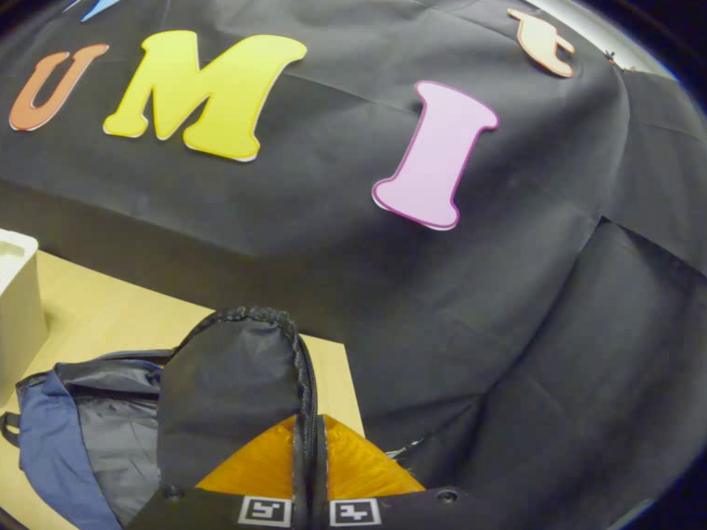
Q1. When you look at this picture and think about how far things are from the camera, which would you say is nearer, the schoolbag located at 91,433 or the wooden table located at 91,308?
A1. schoolbag

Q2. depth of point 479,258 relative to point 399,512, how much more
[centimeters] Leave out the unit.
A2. 55.5

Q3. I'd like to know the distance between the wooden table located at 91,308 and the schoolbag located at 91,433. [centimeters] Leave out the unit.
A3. 33.6

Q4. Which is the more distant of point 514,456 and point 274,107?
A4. point 514,456

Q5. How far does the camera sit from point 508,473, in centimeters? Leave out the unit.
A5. 51.8

